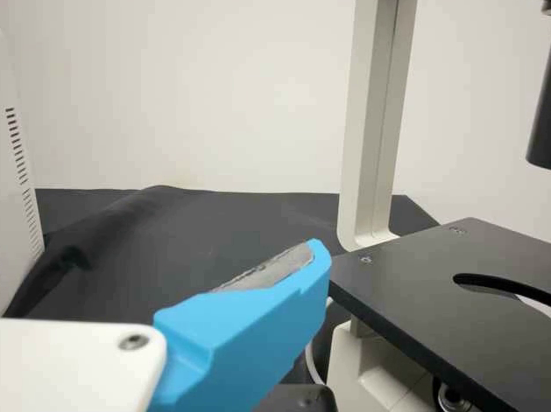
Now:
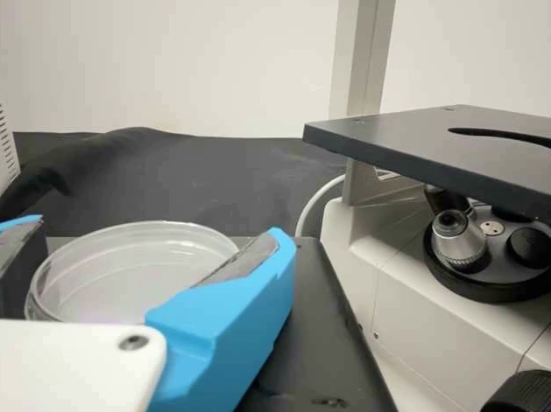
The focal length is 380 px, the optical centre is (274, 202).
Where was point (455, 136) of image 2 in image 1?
[460, 290]
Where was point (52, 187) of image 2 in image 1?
[73, 265]
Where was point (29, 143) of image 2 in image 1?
[55, 201]
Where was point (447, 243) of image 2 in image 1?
out of view
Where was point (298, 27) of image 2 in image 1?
[312, 89]
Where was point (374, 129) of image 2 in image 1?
[381, 278]
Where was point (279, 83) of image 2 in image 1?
[295, 141]
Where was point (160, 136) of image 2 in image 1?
[180, 193]
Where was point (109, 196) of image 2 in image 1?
[128, 269]
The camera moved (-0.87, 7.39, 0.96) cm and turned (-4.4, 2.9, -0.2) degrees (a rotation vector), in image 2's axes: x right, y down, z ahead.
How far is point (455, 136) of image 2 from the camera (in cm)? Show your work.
Same point in image 1: (460, 290)
Lens distortion: small
Without the rotation = (460, 290) rotated by (4.4, -2.9, 0.2) degrees = (434, 259)
Disparity in y = 259 - 136 = 123 px
Pixels from centre = 259 - 202 = 57 px
Depth = (focal length * move down - pixels from centre * move ahead) / disparity = (380 * 7.39 - 57 * 0.96) / 123 = (2808.2 - 54.72) / 123 = 2753.48 / 123 = 22.4 cm
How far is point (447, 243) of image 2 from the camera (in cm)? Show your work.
Same point in image 1: out of view, so can't triangulate
Depth ~ 20.1 cm
